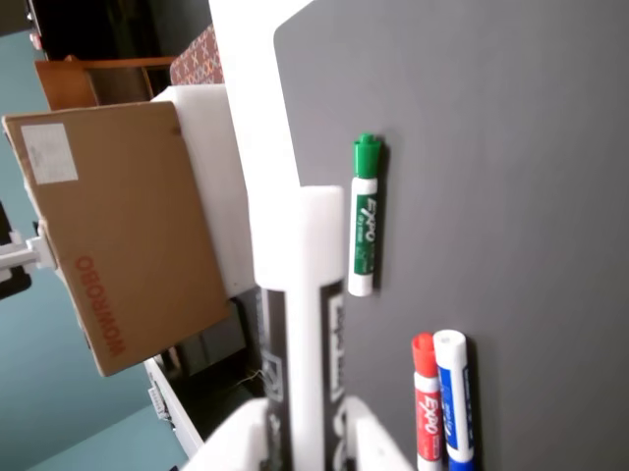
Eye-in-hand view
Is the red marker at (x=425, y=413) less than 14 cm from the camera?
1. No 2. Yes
1
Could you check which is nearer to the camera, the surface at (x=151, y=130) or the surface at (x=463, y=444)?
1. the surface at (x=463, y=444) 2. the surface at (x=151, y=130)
1
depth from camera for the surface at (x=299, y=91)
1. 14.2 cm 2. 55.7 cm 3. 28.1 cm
3
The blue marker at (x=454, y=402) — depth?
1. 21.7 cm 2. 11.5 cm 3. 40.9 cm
1
